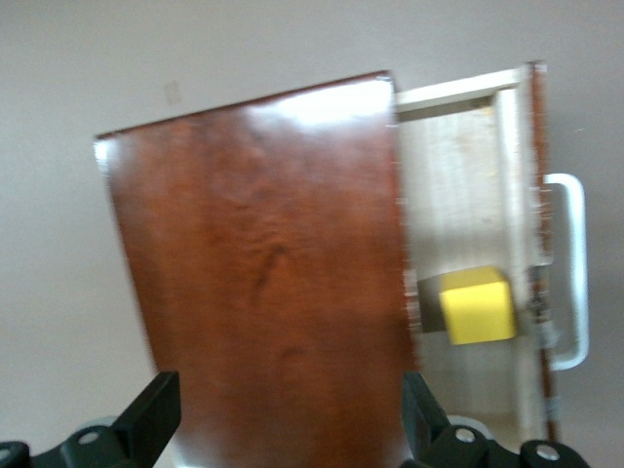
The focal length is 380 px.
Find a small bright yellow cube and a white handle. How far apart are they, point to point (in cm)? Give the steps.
Small bright yellow cube: at (475, 294), depth: about 32.0 cm
White handle: at (568, 360), depth: about 32.8 cm
Offset in the image plane: about 10.4 cm
Depth offset = 32.8 - 32.0 = 0.8 cm
Total distance = sqrt(offset in the image plane^2 + depth offset^2) = sqrt(10.4^2 + 0.8^2) = 10.4 cm
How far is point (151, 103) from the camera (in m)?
0.54
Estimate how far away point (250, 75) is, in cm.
48.7
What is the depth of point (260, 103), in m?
0.28
